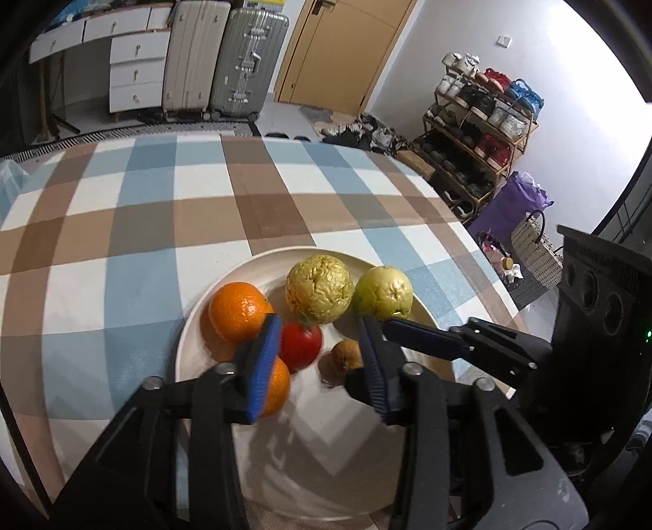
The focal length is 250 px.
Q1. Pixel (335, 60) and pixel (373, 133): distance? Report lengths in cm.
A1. 86.1 cm

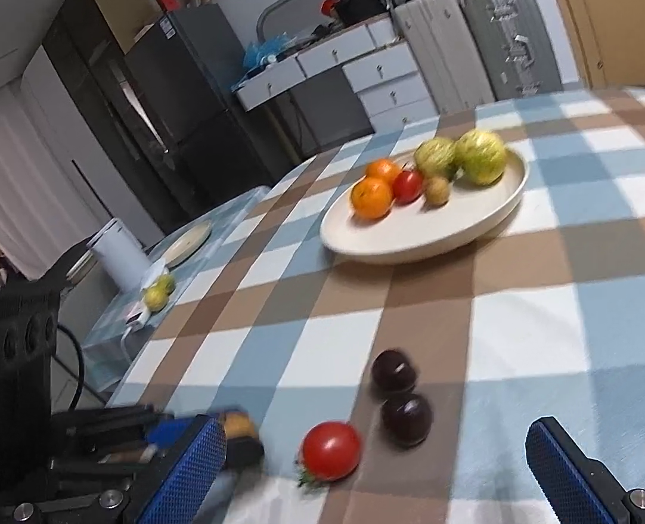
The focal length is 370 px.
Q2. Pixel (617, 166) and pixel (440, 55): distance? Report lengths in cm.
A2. 168.2 cm

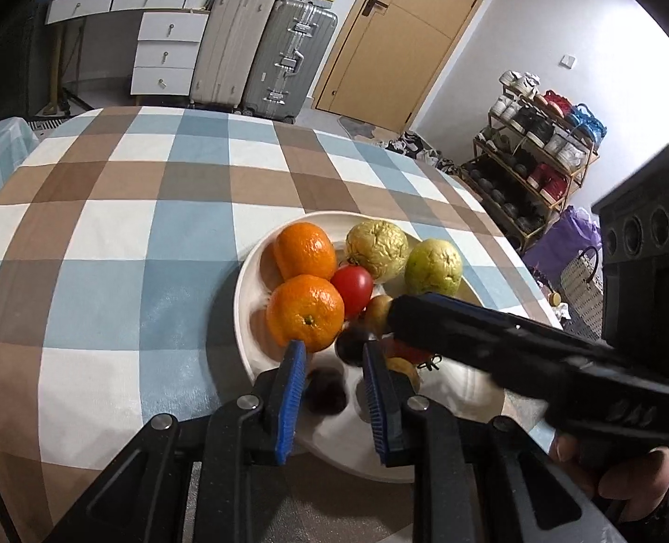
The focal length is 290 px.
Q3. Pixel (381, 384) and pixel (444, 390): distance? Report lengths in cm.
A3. 14.0 cm

